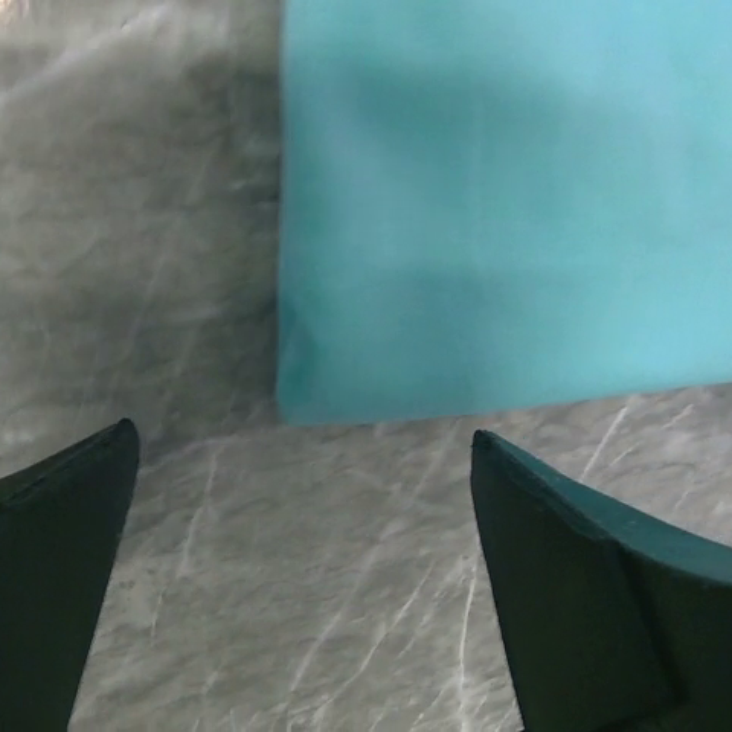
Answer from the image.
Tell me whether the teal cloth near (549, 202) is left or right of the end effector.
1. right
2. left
1. right
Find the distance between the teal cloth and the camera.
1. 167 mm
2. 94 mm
1. 167 mm
